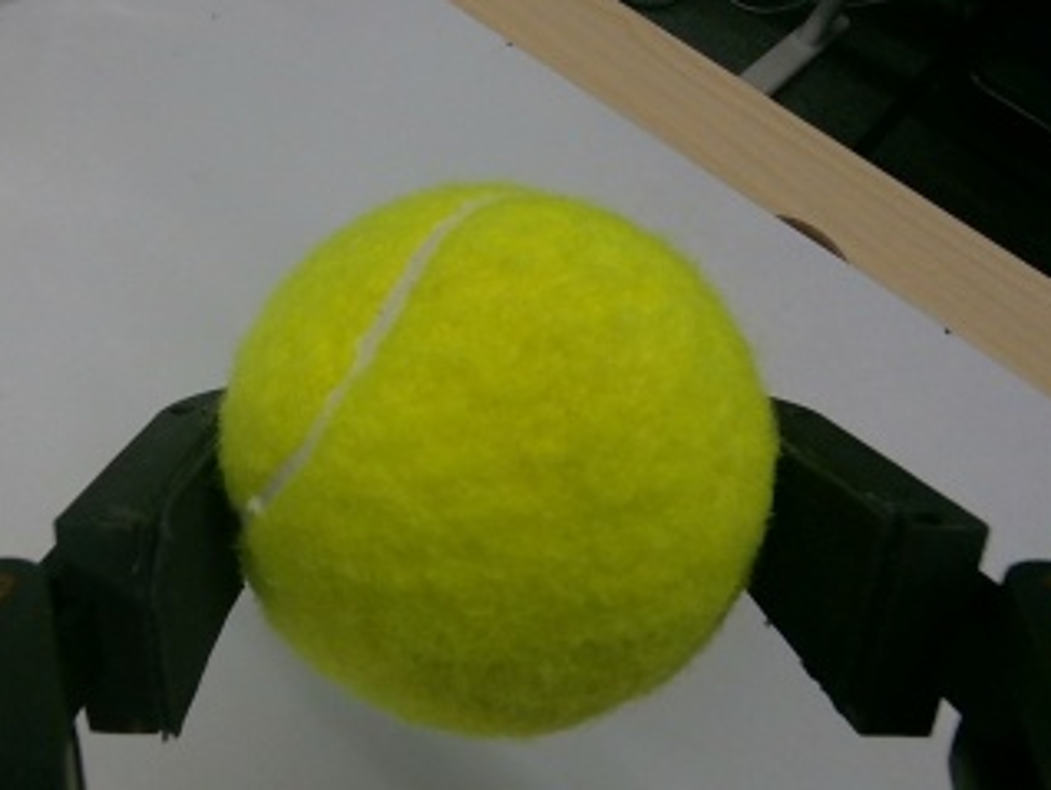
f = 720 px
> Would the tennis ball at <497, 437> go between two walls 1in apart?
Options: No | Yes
No
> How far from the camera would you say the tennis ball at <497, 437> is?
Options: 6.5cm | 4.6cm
6.5cm
